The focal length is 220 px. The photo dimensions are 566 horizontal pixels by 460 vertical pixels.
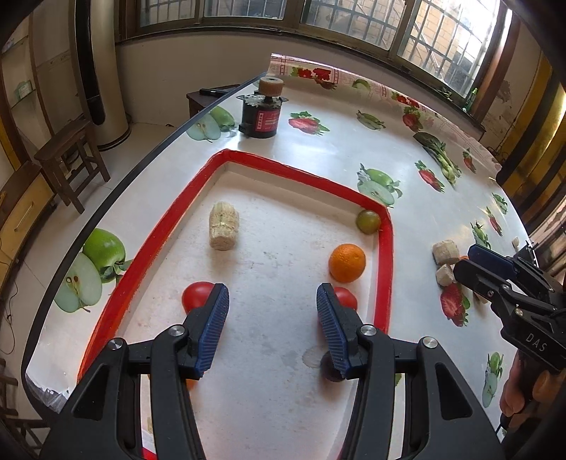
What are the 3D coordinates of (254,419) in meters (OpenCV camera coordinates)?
(-0.013, 0.139, 0.118)

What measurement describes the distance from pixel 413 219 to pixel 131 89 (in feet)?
6.889

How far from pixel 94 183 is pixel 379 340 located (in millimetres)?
1727

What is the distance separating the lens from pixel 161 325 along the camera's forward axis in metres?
0.148

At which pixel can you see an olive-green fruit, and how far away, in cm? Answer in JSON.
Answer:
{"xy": [368, 221], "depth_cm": 22.0}

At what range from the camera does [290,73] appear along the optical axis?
399 millimetres

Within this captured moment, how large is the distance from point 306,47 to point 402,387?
1417 millimetres

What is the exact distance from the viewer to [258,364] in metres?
0.144

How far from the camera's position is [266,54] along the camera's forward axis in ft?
3.231

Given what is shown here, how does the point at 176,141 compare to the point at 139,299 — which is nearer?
the point at 139,299

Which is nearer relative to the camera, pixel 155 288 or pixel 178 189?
pixel 155 288

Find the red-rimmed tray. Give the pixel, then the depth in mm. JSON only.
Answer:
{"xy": [385, 269], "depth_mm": 188}

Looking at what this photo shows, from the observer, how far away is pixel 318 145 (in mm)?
322

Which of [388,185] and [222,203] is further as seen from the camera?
[388,185]

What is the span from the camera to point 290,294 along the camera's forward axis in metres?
0.181

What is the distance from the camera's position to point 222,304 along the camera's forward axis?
0.107m

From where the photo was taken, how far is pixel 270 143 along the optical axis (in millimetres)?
306

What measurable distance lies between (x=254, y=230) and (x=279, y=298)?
7.2 centimetres

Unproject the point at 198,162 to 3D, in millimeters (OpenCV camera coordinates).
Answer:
(-92, -88, 255)
